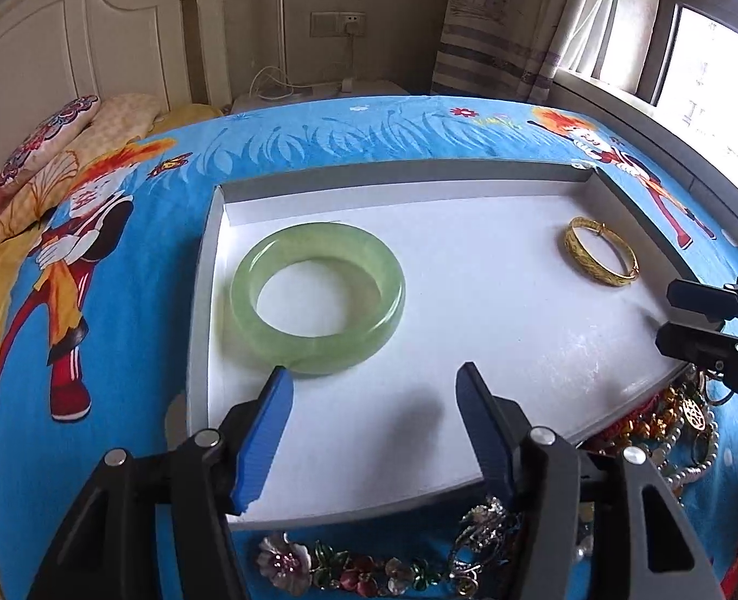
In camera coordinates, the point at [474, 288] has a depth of 16.6 centimeters.
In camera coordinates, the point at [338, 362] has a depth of 12.9 centimeters.
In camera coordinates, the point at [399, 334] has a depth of 14.8 centimeters.
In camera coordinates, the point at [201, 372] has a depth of 11.8 centimeters.
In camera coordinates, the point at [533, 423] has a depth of 12.3 centimeters.
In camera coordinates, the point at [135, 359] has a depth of 13.4 centimeters.
